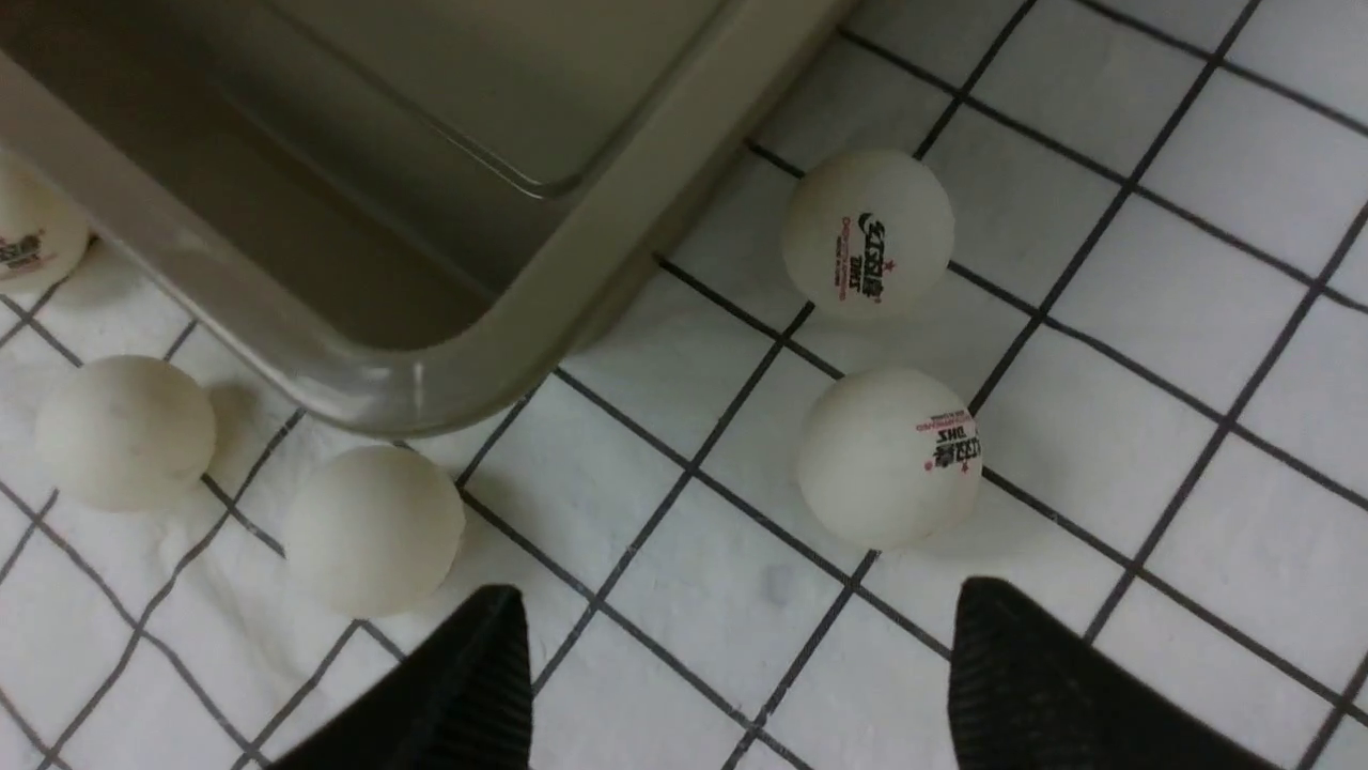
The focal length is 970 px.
How far from the camera would you say the plain ball seen at (377, 509) is?
=> about 21.8 centimetres
Verify: width of the plain ball seen at (377, 509) > 2 centimetres? Reply YES or NO.
=> YES
